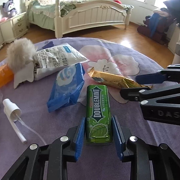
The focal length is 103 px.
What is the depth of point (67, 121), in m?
0.125
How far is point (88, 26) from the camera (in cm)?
141.0
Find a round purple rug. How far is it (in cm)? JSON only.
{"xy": [146, 64], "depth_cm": 20.7}
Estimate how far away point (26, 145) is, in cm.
9.6
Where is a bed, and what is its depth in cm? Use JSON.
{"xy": [83, 16], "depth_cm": 119.3}
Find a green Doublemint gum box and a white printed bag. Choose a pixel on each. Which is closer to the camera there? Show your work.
Green Doublemint gum box: at (98, 112), depth ≈ 11.5 cm
White printed bag: at (60, 57), depth ≈ 16.8 cm
Compare the depths: 11.5 < 16.8
Closer to the camera: green Doublemint gum box
